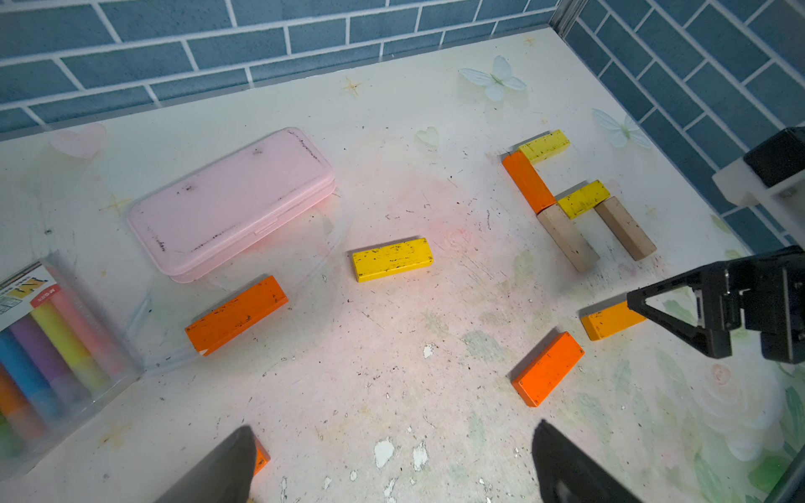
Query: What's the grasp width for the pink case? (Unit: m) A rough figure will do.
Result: 0.09 metres.
